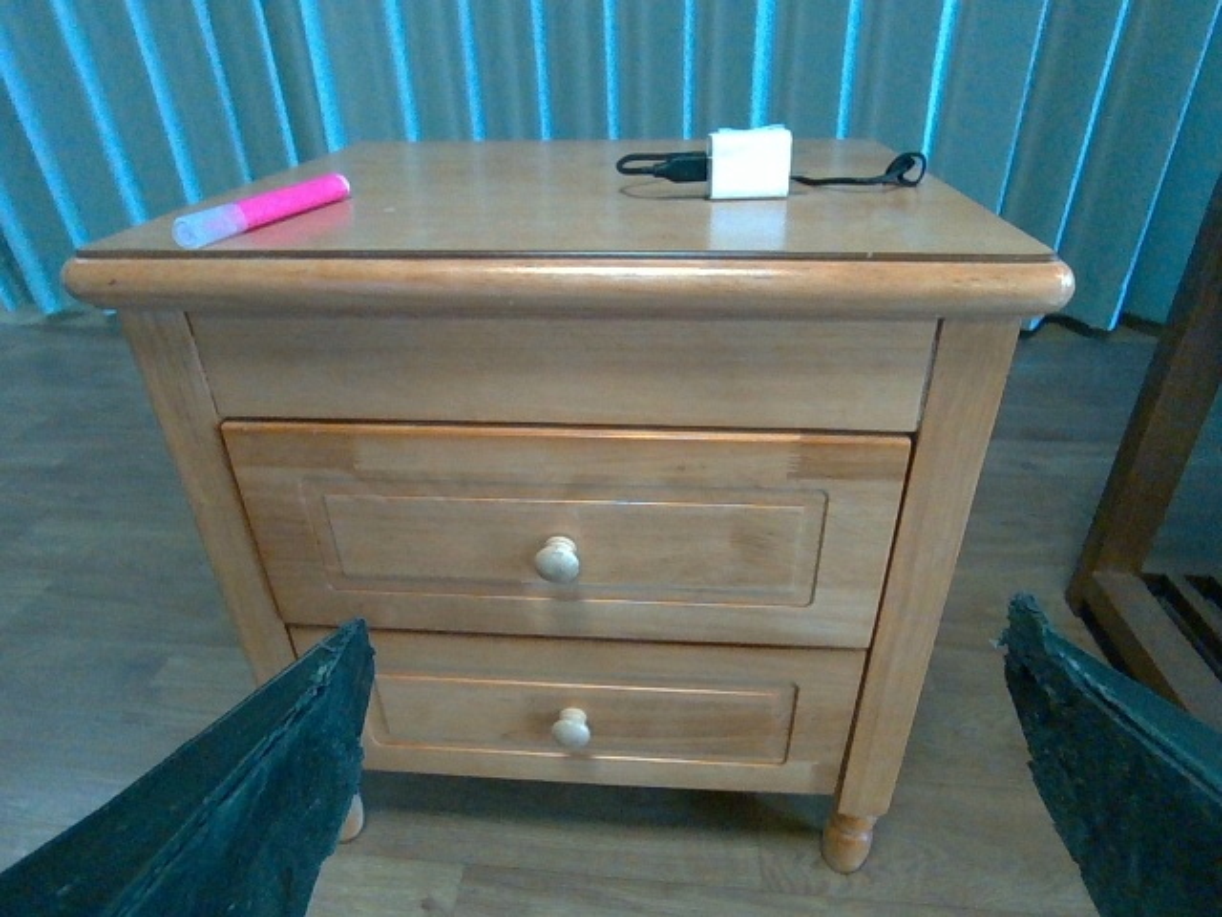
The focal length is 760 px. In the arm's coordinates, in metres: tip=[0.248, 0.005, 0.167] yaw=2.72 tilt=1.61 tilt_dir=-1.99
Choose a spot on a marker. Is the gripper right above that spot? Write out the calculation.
Marker: pixel (262, 211)
Spot straight below the gripper: below the picture
Error right in the picture ≈ -0.202 m
Error up in the picture ≈ 0.355 m
Picture right, in the arm's axes = (cos(yaw), sin(yaw)) = (cos(2.72), sin(2.72)) = (-0.912, 0.409)
Picture up, in the arm's axes = (-sin(yaw), cos(yaw)) = (-0.409, -0.912)
Move = error right × picture right + error up × picture up = -0.202 × (-0.912, 0.409) + 0.355 × (-0.409, -0.912) = (0.039, -0.406) m
Goal = tip + move = (0.248, 0.005) + (0.039, -0.406) = (0.287, -0.401) m
Distance to move = √(0.039² + (-0.406)²) = 0.408 m
Lined up (within 0.02 m)? 0.408 ≥ 0.02, so no
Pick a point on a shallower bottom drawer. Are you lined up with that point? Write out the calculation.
Shallower bottom drawer: pixel (583, 715)
Spot straight below the gripper: below the picture
Error right in the picture ≈ -0.038 m
Error up in the picture ≈ 0.303 m
Picture right, in the arm's axes = (cos(yaw), sin(yaw)) = (cos(2.72), sin(2.72)) = (-0.912, 0.409)
Picture up, in the arm's axes = (-sin(yaw), cos(yaw)) = (-0.409, -0.912)
Move = error right × picture right + error up × picture up = -0.038 × (-0.912, 0.409) + 0.303 × (-0.409, -0.912) = (-0.089, -0.292) m
Goal = tip + move = (0.248, 0.005) + (-0.089, -0.292) = (0.159, -0.287) m
Distance to move = √((-0.089)² + (-0.292)²) = 0.305 m
Lined up (within 0.02 m)? 0.305 ≥ 0.02, so no
